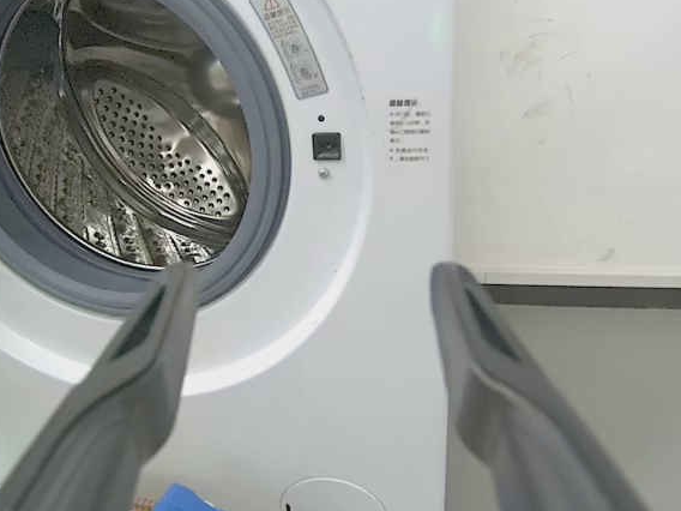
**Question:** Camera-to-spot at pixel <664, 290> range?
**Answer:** 1092 millimetres

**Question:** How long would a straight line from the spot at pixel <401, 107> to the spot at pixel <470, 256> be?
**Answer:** 737 millimetres

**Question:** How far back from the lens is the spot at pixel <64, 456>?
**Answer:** 72 millimetres

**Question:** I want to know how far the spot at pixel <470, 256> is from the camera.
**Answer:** 1127 millimetres

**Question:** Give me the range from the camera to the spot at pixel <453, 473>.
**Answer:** 790 millimetres

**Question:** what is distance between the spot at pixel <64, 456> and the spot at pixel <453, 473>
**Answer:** 784 millimetres

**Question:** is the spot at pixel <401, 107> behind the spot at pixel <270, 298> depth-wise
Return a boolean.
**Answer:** false

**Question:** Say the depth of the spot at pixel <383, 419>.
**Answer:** 556 millimetres

